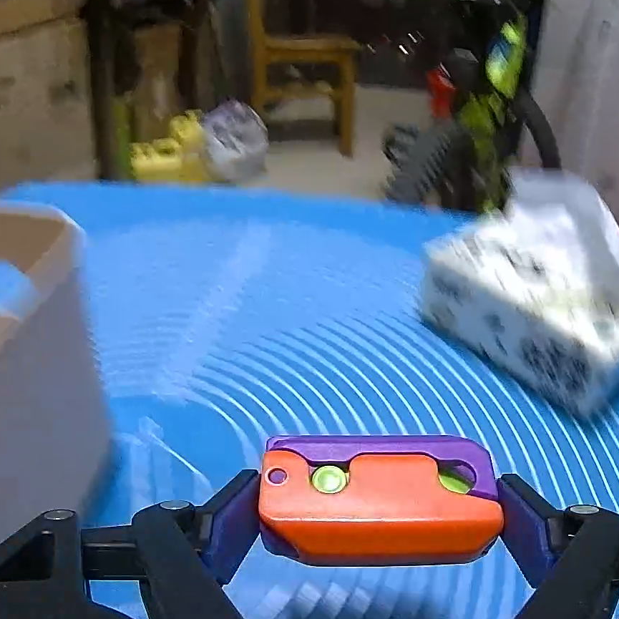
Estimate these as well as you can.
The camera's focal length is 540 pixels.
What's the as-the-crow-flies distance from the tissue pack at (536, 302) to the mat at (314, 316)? ~144 mm
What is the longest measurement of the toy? ~58 mm
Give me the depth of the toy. ~124 mm
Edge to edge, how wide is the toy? ~33 mm
